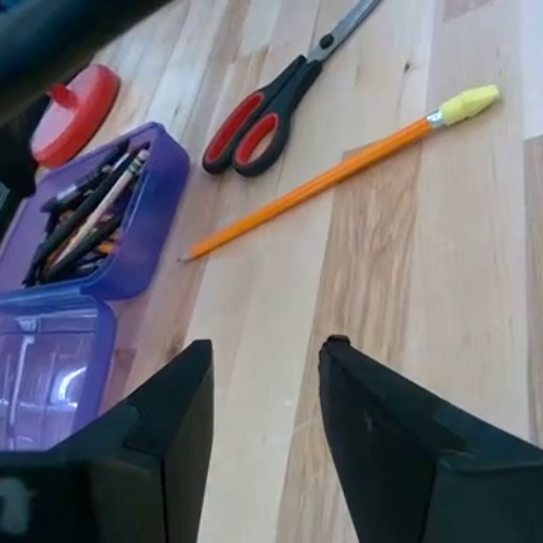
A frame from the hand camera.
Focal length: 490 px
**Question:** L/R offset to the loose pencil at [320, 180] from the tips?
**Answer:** 4.2 cm to the right

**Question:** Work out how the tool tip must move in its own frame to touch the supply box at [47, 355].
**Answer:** 14.9 cm to the left / 13.2 cm down / 23.9 cm forward

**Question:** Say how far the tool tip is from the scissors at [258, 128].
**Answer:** 25.0 cm

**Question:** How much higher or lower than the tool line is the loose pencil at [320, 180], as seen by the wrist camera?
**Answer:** 1.3 cm up

